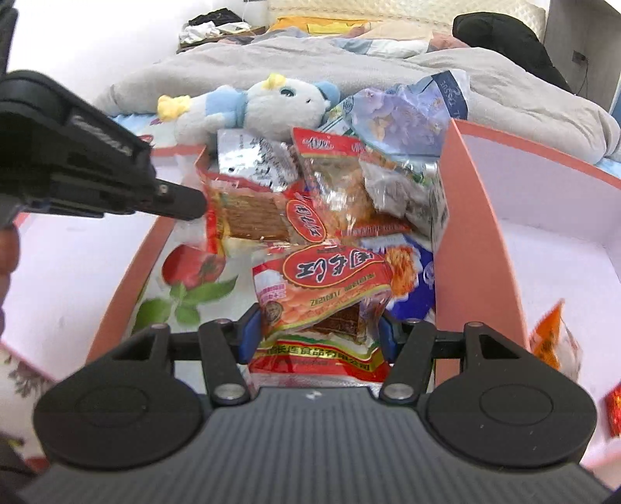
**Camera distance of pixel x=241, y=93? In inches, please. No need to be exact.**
~15 inches

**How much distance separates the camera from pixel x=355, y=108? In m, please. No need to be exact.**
~0.38 metres

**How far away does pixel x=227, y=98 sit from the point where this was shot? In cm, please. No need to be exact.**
~37 centimetres

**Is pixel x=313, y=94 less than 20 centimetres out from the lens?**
No

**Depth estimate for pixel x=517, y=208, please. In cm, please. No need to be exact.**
~30 centimetres

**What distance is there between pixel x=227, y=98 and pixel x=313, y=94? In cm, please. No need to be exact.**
~13 centimetres

